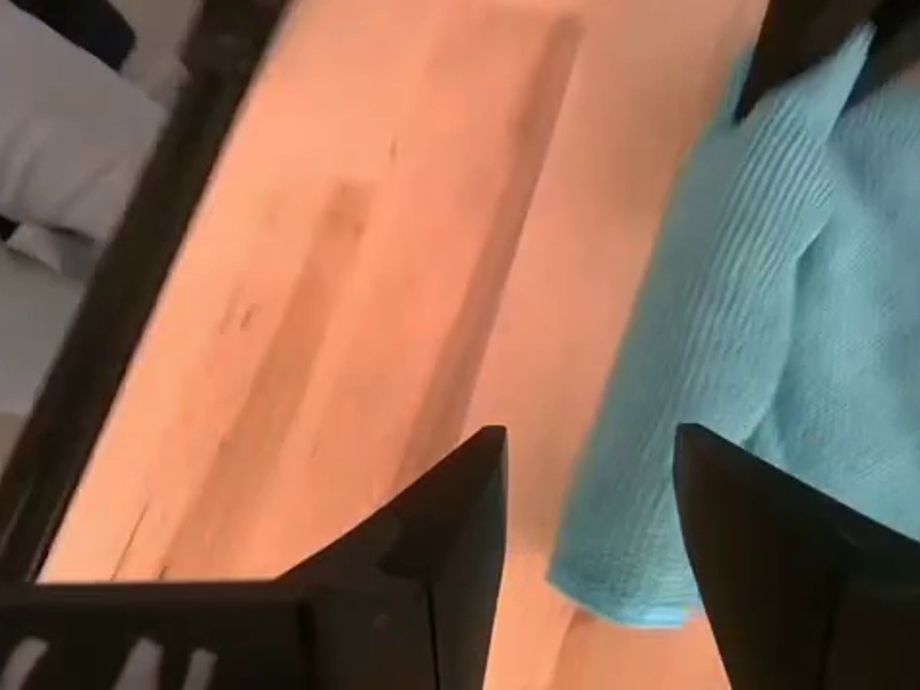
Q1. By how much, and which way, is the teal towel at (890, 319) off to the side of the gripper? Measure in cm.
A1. 8.0 cm right or so.

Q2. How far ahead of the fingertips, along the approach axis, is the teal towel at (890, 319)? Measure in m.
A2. It's 0.057 m.

